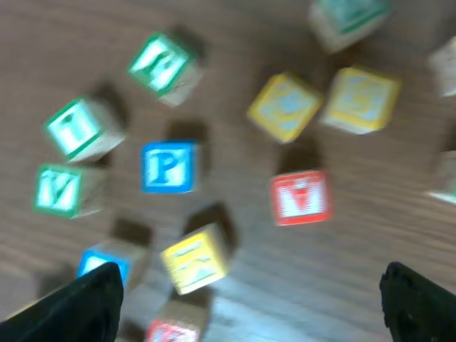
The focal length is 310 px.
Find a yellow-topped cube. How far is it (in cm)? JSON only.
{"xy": [286, 104], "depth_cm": 18.1}
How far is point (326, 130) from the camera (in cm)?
20.9
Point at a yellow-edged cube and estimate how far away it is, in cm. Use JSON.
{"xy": [197, 257], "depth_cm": 18.8}
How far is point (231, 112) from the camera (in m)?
0.21
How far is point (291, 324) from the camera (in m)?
0.21
